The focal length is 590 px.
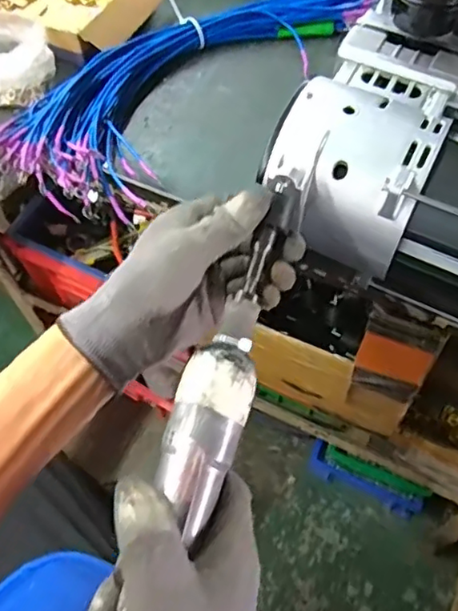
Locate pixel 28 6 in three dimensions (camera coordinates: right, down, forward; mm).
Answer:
(-237, -353, 667)

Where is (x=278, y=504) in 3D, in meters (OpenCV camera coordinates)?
(0.090, 0.363, 1.123)

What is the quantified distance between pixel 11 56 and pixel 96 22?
9.4 centimetres

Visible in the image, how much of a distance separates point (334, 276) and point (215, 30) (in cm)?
32.1

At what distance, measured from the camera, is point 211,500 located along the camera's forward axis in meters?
0.325

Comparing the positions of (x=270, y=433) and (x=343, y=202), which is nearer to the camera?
(x=343, y=202)

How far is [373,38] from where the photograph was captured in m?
0.452

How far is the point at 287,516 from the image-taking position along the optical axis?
1110 mm

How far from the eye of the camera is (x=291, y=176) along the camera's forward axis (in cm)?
38.8

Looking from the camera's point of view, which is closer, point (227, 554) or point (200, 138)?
point (227, 554)

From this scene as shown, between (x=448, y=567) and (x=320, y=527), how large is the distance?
0.227 metres

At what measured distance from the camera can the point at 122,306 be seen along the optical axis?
35.1 cm

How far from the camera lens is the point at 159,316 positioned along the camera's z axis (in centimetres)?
35.5

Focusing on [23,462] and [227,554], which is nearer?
[227,554]

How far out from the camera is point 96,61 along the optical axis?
1.891 feet

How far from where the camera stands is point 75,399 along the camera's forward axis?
1.187 ft

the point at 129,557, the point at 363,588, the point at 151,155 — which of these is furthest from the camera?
the point at 363,588

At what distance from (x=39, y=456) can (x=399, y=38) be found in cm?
40.1

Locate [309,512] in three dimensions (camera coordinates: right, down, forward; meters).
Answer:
(0.148, 0.380, 1.130)

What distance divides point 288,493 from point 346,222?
0.832 metres

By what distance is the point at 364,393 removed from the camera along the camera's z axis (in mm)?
660

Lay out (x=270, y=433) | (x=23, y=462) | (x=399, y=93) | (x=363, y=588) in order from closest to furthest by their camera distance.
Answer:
1. (x=23, y=462)
2. (x=399, y=93)
3. (x=363, y=588)
4. (x=270, y=433)

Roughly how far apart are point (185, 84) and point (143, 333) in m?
0.353
